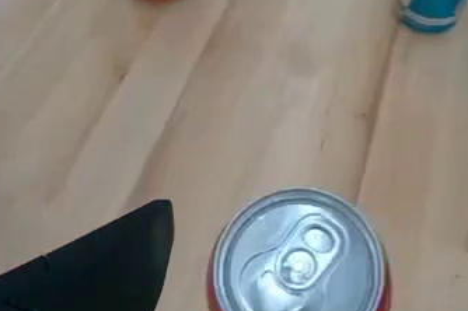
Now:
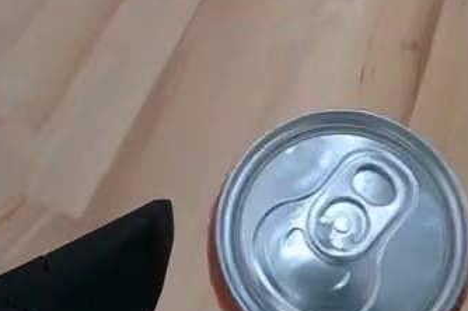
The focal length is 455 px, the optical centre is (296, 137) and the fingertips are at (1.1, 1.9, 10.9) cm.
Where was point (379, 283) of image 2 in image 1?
[325, 304]
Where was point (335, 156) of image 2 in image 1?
[292, 220]
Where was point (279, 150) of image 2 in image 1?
[255, 216]
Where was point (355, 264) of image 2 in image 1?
[308, 292]
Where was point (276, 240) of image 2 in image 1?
[254, 279]
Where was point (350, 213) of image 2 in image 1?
[303, 259]
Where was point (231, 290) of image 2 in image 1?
out of view
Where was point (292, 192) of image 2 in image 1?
[264, 246]
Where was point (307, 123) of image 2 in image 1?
[273, 197]
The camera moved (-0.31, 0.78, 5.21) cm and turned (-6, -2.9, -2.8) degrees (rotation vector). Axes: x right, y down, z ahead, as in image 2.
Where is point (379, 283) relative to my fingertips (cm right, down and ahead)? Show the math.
In image 1: (325, 304)
Lens distortion: small
With the camera's turn undone = (325, 304) rotated by (6, 2.9, 2.8) degrees = (340, 254)
Shift in x = 340 - 379 = -39 px
Pixels from centre = 340 - 296 = 44 px
Depth = (focal length * move right - pixels from centre * move ahead) / shift = (455 * (-0.31) - 44 * 5.21) / (-39) = (-141.05 - 229.24) / (-39) = -370.29 / (-39) = 9.5 cm
Right of the camera = (x - centre x) * depth / focal length = (379 - 296) * 9.5 / 455 = 1.7 cm
Down from the camera = (y - centre y) * depth / focal length = (283 - 137) * 9.5 / 455 = 3.0 cm
Offset = (right, down, depth) - fingertips = (1.7, 3.0, 9.5) - (1.1, 1.9, 10.9) = (0.6, 1.1, -1.4) cm
Between the fingers? yes
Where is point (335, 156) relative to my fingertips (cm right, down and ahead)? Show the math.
In image 1: (292, 220)
Lens distortion: small
With the camera's turn undone = (292, 220) rotated by (6, 2.9, 2.8) degrees = (312, 172)
Shift in x = 312 - 335 = -23 px
Pixels from centre = 312 - 296 = 16 px
Depth = (focal length * move right - pixels from centre * move ahead) / shift = (455 * (-0.31) - 16 * 5.21) / (-23) = (-141.05 - 83.36) / (-23) = -224.41 / (-23) = 9.8 cm
Right of the camera = (x - centre x) * depth / focal length = (335 - 296) * 9.8 / 455 = 0.8 cm
Down from the camera = (y - centre y) * depth / focal length = (156 - 137) * 9.8 / 455 = 0.4 cm
Offset = (right, down, depth) - fingertips = (0.8, 0.4, 9.8) - (1.1, 1.9, 10.9) = (-0.3, -1.5, -1.1) cm
Between the fingers? maybe
